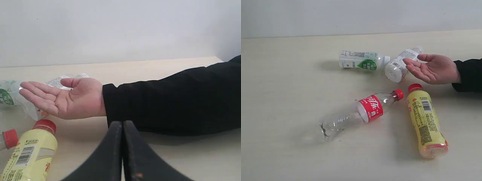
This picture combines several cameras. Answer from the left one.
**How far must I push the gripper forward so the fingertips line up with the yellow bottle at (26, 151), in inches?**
About 4.8 inches along the axis.

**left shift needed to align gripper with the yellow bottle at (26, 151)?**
Yes.

